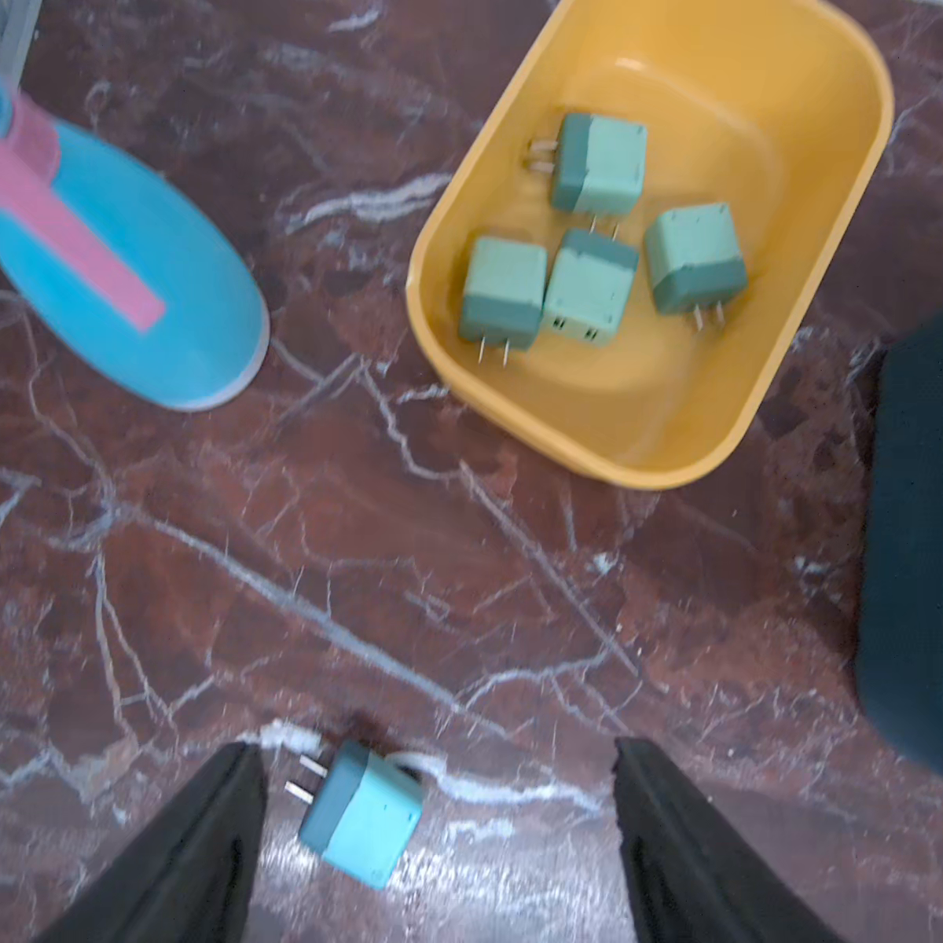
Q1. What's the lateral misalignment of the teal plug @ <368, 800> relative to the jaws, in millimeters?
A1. Left: 30 millimeters.

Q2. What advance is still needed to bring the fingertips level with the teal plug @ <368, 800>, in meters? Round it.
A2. 0.09 meters.

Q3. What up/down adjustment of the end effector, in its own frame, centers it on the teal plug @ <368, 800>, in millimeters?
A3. Down: 147 millimeters.

